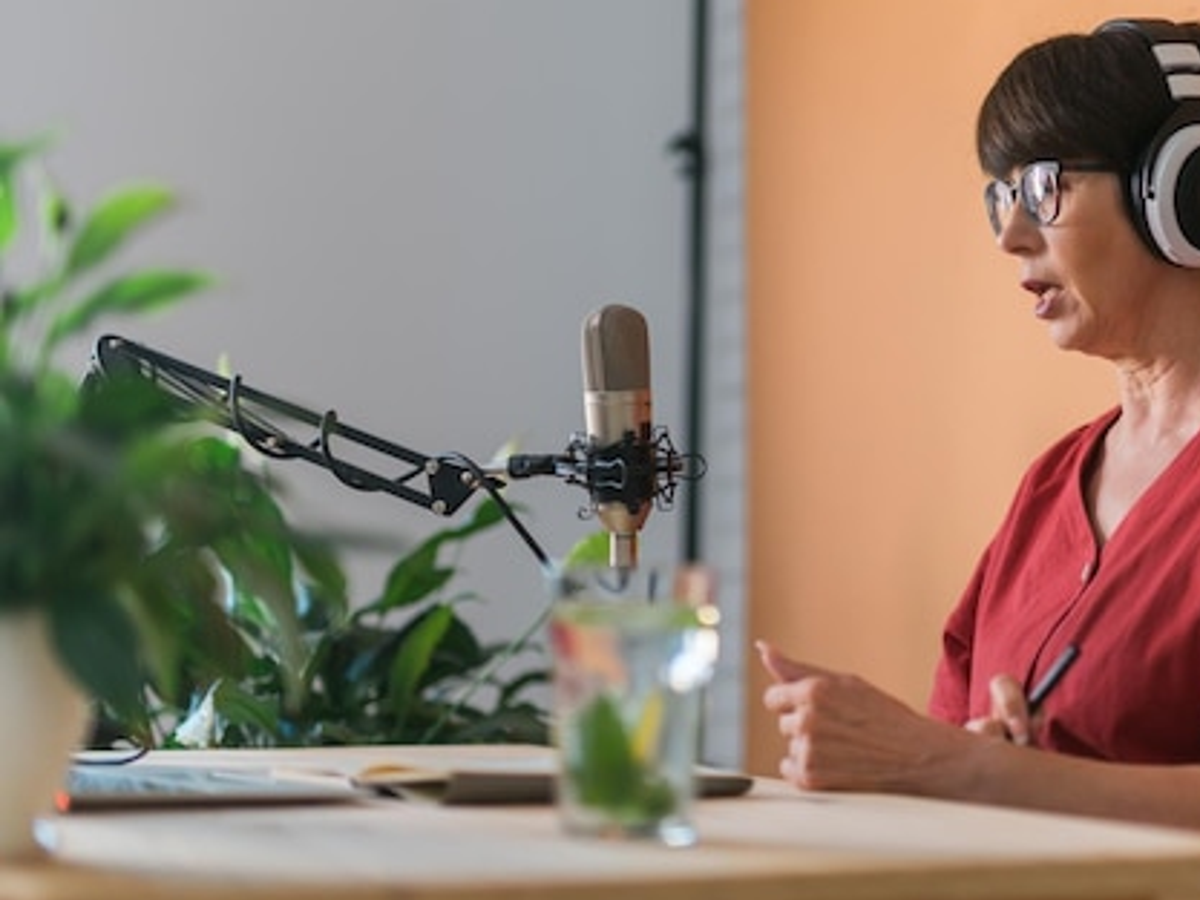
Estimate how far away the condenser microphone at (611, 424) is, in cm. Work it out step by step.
Edge pixels: (613, 304), (624, 569)
Actual size parallel to the image plane ≈ 18.5 cm
Size in the image = √((624 − 613)² + (569 − 304)²) = 265 px
Focal length ≈ 4270 px
Depth = focal length × actual size / size in the image = 4270 × 18.5 / 265 = 298.1 cm
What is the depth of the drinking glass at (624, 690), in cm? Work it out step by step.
Edge pixels: (633, 579), (633, 839)
Actual size parallel to the image plane ≈ 14.3 cm
Size in the image = 839 − 579 = 260 px
Depth = focal length × actual size / size in the image = 4270 × 14.3 / 260 = 234.8 cm
